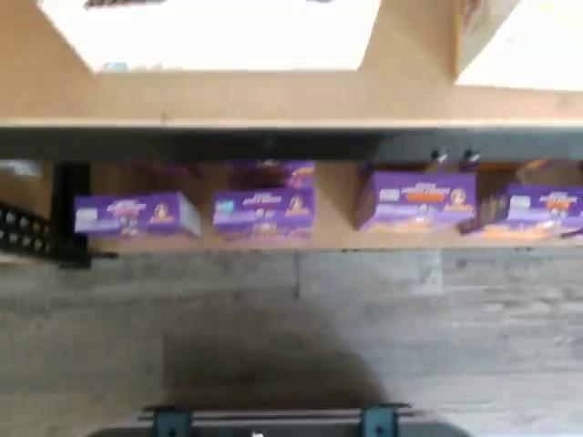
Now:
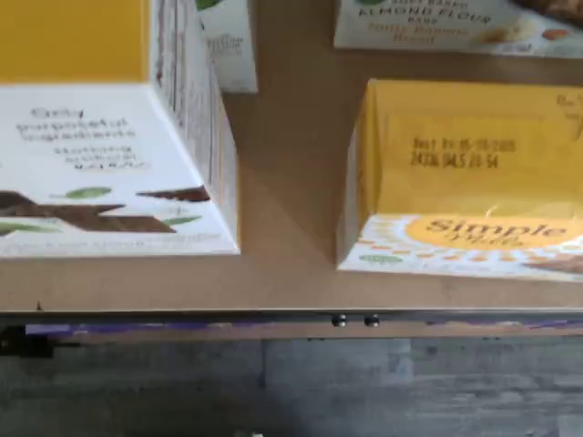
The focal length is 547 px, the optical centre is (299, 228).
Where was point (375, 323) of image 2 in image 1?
[473, 157]
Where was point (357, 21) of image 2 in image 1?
out of view
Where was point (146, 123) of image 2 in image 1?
out of view
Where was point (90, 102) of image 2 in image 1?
out of view
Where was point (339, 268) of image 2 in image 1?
[459, 80]
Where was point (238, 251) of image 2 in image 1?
[355, 68]
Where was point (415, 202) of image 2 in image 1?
out of view
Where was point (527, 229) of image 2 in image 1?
out of view
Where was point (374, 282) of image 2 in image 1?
[493, 98]
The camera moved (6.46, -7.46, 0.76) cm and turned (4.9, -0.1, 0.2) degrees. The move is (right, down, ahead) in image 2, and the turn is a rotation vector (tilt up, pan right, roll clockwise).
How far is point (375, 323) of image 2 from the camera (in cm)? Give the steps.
In image 1: (473, 157)
Lens distortion: small
Corrected for the turn = (473, 157) rotated by (-4.9, 0.1, -0.2) degrees = (473, 204)
Parallax in y = 204 - 323 = -119 px
Pixels from centre = 204 - 228 = -24 px
Depth = (focal length * move down - pixels from centre * move ahead) / parallax = (547 * (-7.46) - (-24) * 0.76) / (-119) = (-4080.62 - (-18.24)) / (-119) = -4062.38 / (-119) = 34.1 cm
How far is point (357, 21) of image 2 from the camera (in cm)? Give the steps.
In image 1: out of view, so can't triangulate
Depth by eye: about 29.6 cm
